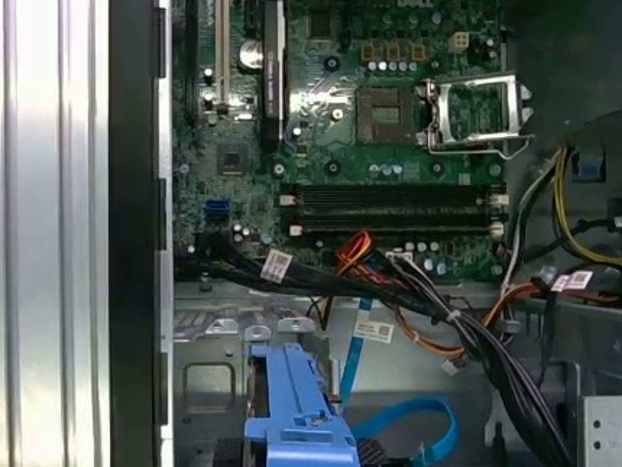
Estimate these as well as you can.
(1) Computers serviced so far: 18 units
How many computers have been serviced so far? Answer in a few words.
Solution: 18 units
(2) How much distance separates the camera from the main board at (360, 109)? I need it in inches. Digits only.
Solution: 16
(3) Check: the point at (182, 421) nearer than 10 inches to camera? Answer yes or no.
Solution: no
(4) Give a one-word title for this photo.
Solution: Hardware
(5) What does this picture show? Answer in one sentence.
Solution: It shows the inside of an open computer case, with a green circuit board, bundles of cables and a blue plastic part near the bottom.
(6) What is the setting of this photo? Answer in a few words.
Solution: Inside an open computer case
